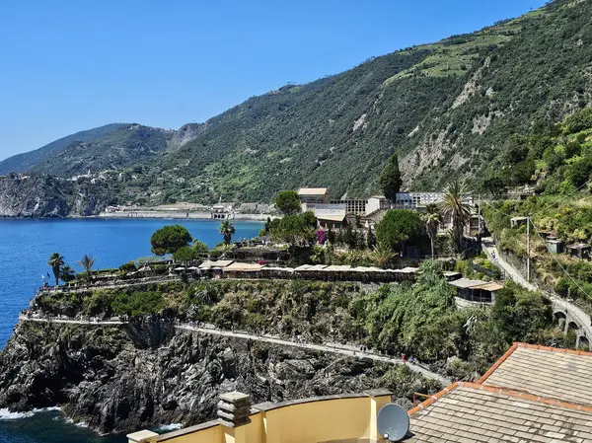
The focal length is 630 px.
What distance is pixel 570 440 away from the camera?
1158cm

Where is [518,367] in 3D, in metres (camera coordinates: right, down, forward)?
(5.97, 3.92, 16.84)

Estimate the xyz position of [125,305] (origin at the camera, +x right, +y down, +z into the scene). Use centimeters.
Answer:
(-1534, 756, 5659)

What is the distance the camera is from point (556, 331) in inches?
1497

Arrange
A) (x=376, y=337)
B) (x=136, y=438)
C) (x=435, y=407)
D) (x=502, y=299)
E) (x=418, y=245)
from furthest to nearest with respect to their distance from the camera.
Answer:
(x=418, y=245) > (x=376, y=337) > (x=502, y=299) > (x=435, y=407) > (x=136, y=438)

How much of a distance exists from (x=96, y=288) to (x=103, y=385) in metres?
12.4

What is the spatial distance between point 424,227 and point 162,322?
25100mm

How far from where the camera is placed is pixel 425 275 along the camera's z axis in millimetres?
50219

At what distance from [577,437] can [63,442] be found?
4027 centimetres

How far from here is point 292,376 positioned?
46.9 m

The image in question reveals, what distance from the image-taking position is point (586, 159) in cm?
5416

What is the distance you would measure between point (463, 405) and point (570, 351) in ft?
17.7

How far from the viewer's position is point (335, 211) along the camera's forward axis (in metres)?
69.6

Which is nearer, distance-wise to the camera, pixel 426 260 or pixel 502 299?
pixel 502 299

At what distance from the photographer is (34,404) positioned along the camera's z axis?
5100cm

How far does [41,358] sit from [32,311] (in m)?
6.71

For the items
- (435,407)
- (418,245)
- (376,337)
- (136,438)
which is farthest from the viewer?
(418,245)

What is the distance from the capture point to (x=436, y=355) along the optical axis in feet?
142

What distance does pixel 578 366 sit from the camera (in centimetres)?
1644

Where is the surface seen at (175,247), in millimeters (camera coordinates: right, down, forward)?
(-14475, 3072, 75188)

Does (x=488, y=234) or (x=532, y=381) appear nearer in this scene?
(x=532, y=381)

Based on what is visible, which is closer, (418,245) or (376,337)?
(376,337)

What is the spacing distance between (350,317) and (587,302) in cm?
1865
